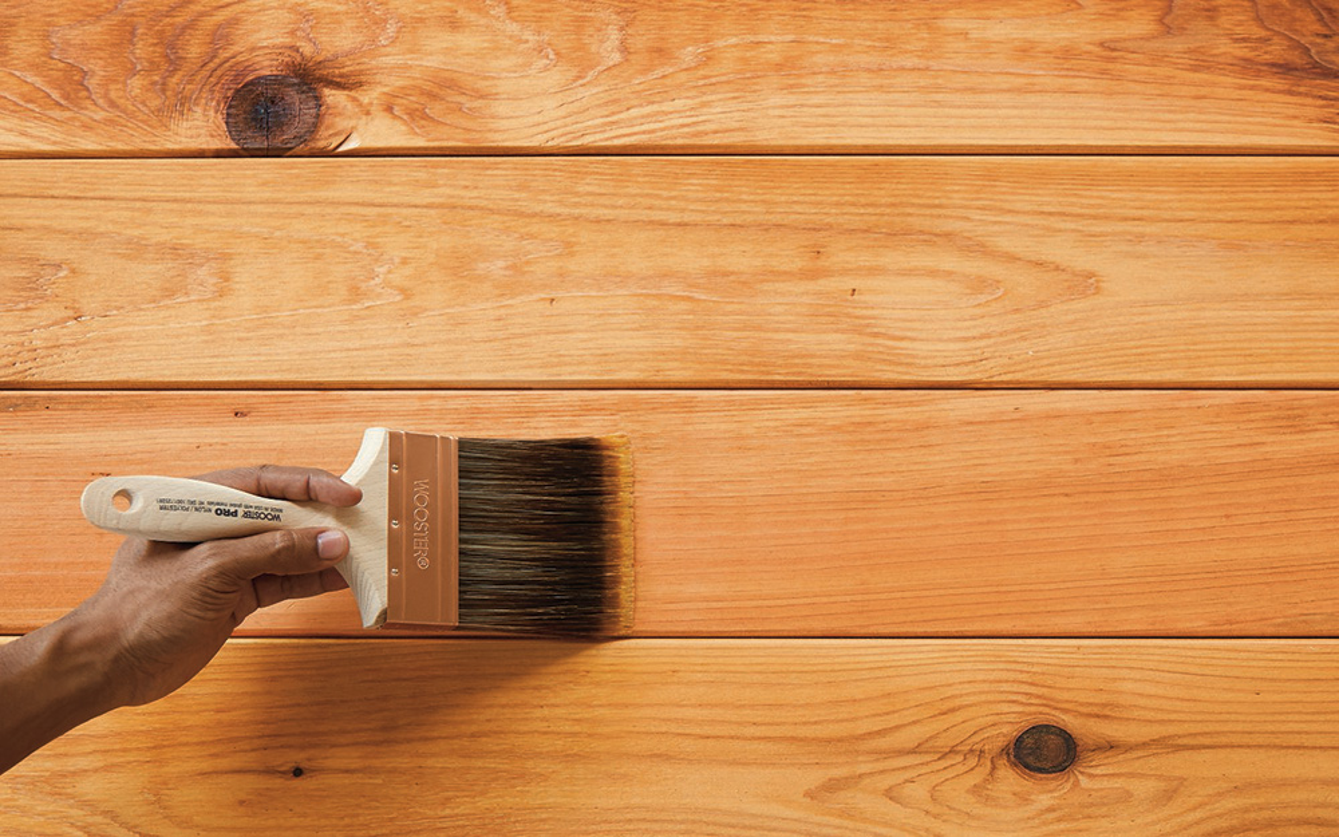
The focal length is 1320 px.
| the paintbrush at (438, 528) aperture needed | 4 inches. |
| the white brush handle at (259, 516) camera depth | 26 inches. |
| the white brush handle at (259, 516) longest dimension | 6 inches. |
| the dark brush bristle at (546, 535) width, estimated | 4 inches. |
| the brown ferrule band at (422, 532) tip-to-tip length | 4 inches. |
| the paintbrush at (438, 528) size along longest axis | 11 inches. |
